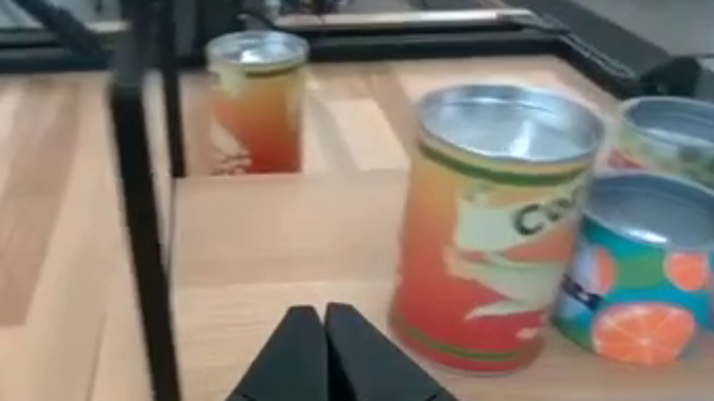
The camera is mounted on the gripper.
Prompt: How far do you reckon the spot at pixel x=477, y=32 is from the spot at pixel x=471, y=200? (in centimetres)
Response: 60.1 cm

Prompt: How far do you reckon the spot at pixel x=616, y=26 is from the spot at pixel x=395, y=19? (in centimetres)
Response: 369.4 cm

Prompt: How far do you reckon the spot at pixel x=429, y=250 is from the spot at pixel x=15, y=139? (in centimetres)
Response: 43.0 cm

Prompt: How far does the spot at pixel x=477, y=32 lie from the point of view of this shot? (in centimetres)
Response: 81.4 cm

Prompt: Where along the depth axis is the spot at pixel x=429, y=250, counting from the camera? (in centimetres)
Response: 27.1 cm

